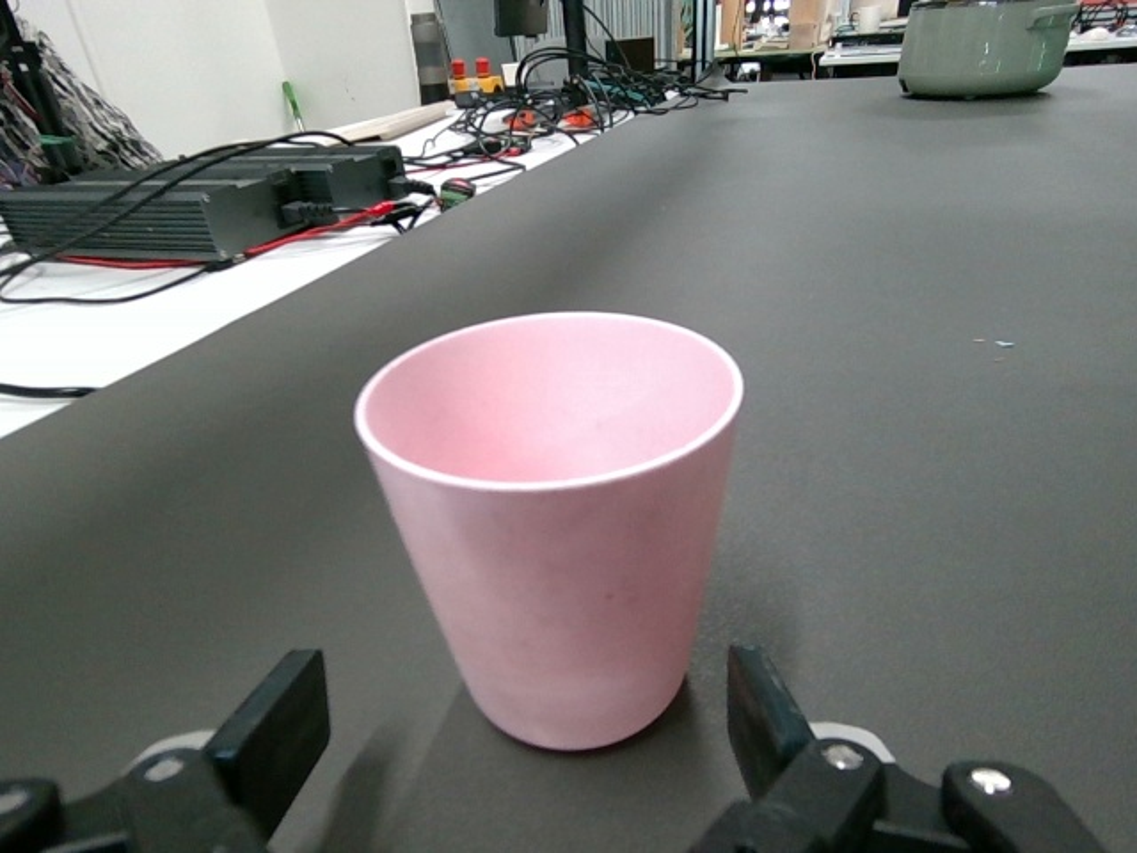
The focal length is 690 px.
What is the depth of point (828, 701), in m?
0.164
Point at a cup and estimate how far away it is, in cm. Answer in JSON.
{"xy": [555, 516], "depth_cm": 11.1}
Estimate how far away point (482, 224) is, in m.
0.605
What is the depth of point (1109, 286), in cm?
37.5
